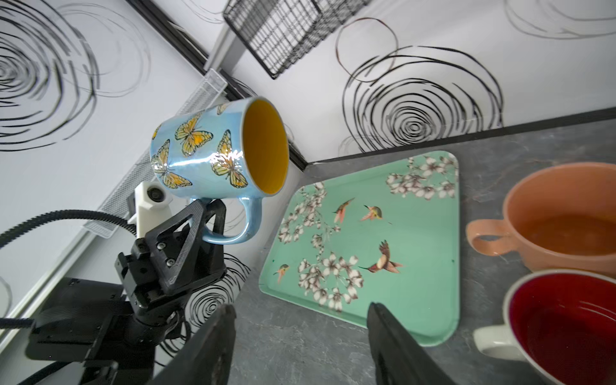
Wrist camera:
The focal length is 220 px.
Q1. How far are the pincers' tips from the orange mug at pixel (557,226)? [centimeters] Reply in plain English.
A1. The gap from the gripper tips to the orange mug at pixel (557,226) is around 32.5 cm.

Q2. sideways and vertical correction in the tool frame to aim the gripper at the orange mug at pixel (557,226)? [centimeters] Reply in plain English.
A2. Aligning the claw with the orange mug at pixel (557,226) in the gripper's own frame takes 29.0 cm right and 5.5 cm down.

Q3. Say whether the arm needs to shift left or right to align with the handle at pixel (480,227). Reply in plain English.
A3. From the hand's current position, the handle at pixel (480,227) is to the right.

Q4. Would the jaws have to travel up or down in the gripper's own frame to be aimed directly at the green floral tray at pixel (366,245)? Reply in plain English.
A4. For pointing at the green floral tray at pixel (366,245), the required vertical shift in the tool frame is down.

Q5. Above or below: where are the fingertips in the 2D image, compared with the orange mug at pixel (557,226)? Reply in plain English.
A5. In the 2D image, the fingertips are below the orange mug at pixel (557,226).

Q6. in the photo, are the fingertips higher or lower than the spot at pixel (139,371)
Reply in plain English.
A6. In the photo, the fingertips appear higher than the spot at pixel (139,371).

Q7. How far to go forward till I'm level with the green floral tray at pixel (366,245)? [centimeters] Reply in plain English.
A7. Measured along the approach axis, the fingertips are short of the green floral tray at pixel (366,245) by 26.3 cm.

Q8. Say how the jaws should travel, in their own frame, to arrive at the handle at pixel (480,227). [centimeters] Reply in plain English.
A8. The TCP reaches the handle at pixel (480,227) after a tool-frame translation of 19.2 cm right, 4.7 cm down and 12.3 cm forward.

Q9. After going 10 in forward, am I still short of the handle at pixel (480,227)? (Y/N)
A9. N

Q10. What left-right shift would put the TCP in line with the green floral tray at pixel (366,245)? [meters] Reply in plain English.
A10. The arm's lateral step to align the jaws with the green floral tray at pixel (366,245) is 0.130 m right.

